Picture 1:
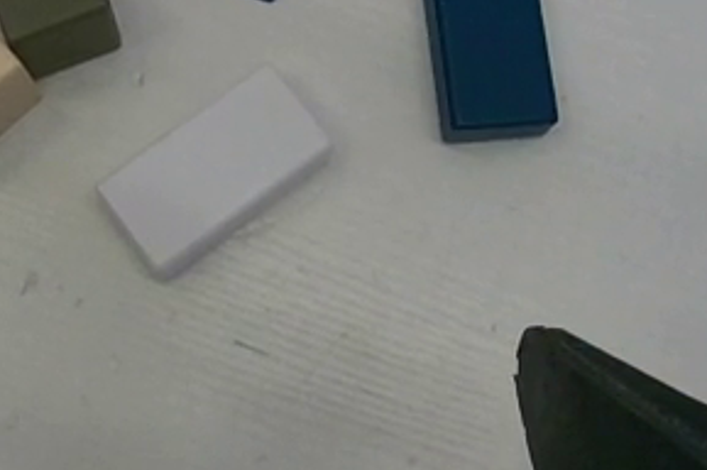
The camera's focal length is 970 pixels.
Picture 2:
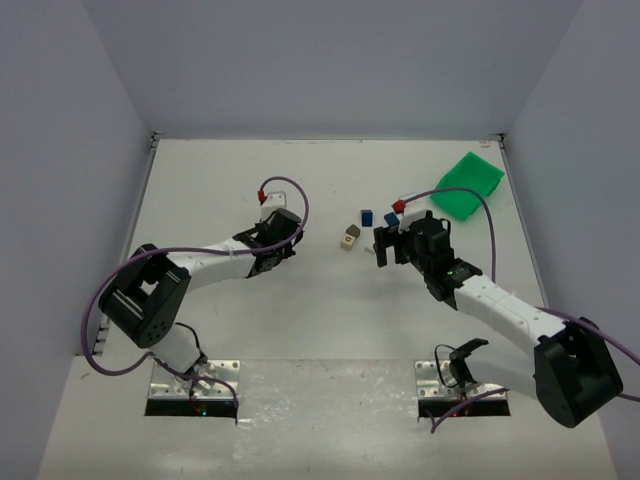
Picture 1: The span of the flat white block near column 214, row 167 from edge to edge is 3 centimeters.
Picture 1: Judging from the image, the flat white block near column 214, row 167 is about 6 centimeters long.
